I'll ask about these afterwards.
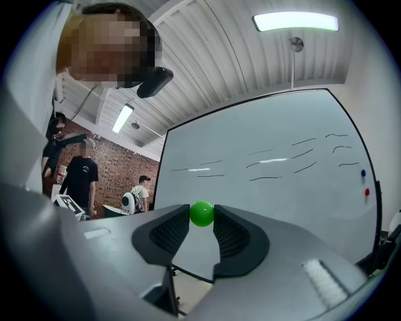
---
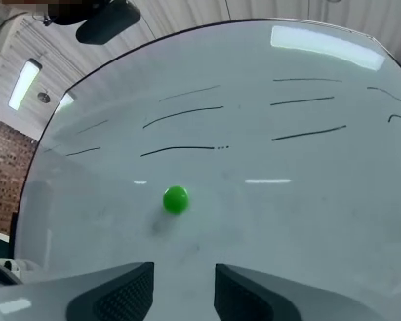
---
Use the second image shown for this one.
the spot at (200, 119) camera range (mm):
192
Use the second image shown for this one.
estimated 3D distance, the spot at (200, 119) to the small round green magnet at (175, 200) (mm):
110
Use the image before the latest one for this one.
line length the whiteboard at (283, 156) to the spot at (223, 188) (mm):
259
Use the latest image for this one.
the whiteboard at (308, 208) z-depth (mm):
114
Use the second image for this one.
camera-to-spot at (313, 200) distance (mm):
116
